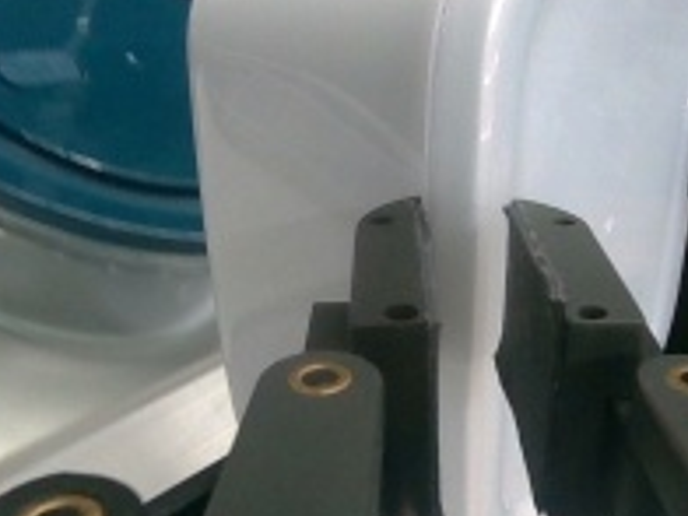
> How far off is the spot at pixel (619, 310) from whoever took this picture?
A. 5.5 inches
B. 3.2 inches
B. 3.2 inches
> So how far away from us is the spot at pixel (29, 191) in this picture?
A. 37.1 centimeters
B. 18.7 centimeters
B. 18.7 centimeters
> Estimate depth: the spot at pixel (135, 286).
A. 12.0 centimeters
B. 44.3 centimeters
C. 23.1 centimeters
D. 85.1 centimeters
C. 23.1 centimeters
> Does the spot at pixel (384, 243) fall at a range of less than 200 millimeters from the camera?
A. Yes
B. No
A. Yes
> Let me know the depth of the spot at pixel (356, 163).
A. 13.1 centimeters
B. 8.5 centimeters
A. 13.1 centimeters
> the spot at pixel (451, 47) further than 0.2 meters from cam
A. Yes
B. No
B. No
